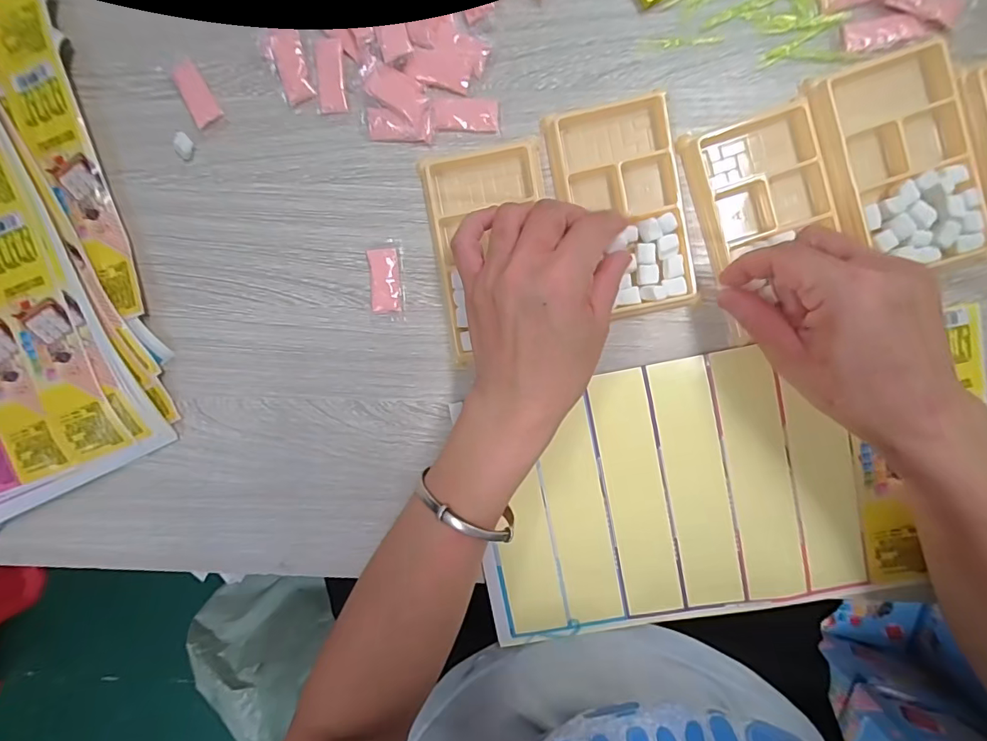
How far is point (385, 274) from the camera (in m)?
0.32
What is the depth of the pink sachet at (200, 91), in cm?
31.8
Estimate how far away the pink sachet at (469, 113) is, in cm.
31.0
